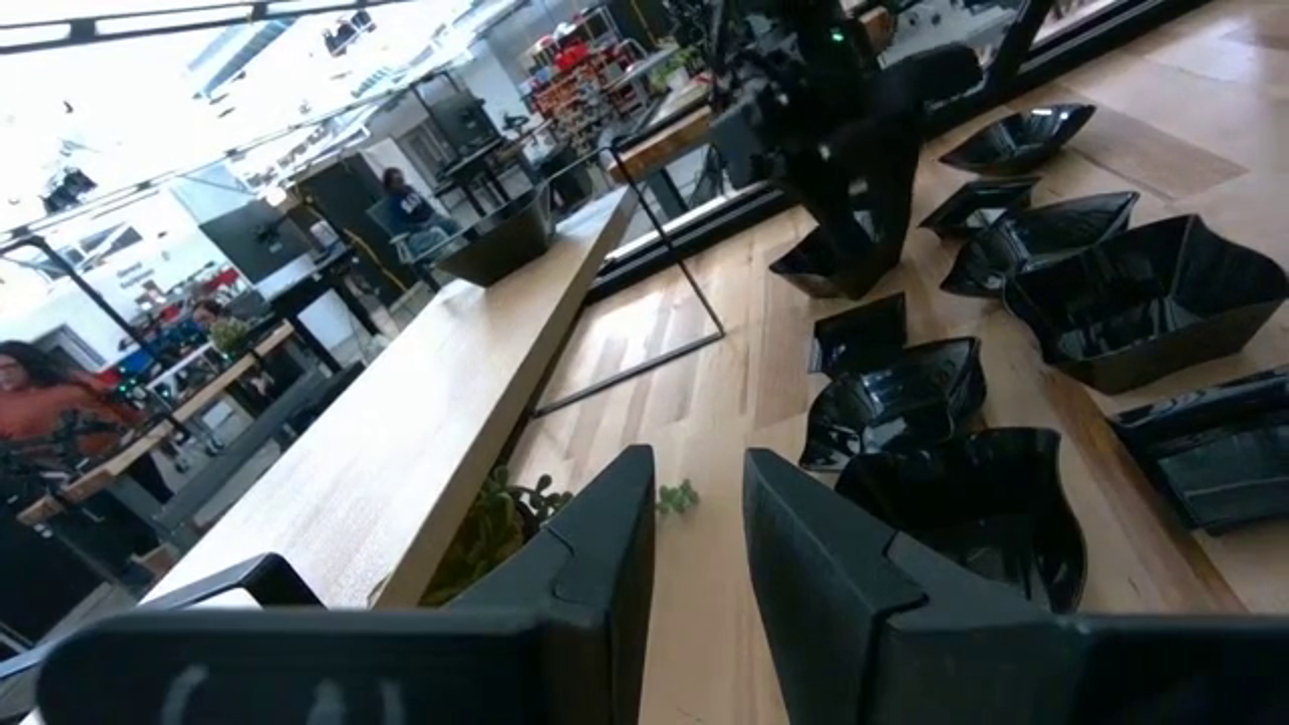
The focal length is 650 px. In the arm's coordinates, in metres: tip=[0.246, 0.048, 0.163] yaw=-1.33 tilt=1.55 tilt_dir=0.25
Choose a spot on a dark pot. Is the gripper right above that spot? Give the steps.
Dark pot: pixel (1153, 305)
Spot straight below the gripper: below the picture
Gap right in the picture: about 0.195 m
Gap up in the picture: about 0.222 m
Picture right, in the arm's axes = (cos(yaw), sin(yaw)) = (cos(-1.33), sin(-1.33)) = (0.238, -0.971)
Picture up, in the arm's axes = (-sin(yaw), cos(yaw)) = (0.971, 0.238)
Move = gap right * picture right + gap up * picture up = 0.195 * (0.238, -0.971) + 0.222 * (0.971, 0.238) = (0.262, -0.137) m
New position = tip + move = (0.246, 0.048) + (0.262, -0.137) = (0.508, -0.089) m
Distance to move = sqrt(0.262^2 + (-0.137)^2) = 0.296 m
Lined up (within 0.02 m)? 0.296 >= 0.02, so no
